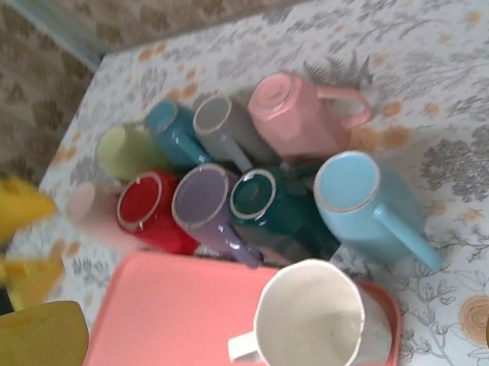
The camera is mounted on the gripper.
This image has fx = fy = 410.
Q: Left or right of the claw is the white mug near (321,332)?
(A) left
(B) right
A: B
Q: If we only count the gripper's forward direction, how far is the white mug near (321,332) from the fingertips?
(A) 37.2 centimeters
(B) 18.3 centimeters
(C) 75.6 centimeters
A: B
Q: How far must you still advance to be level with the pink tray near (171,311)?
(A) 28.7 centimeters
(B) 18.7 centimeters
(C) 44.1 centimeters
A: A
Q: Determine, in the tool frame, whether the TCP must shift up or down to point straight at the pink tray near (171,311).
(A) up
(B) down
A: B
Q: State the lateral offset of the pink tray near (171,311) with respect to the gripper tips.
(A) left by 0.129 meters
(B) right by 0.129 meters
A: A
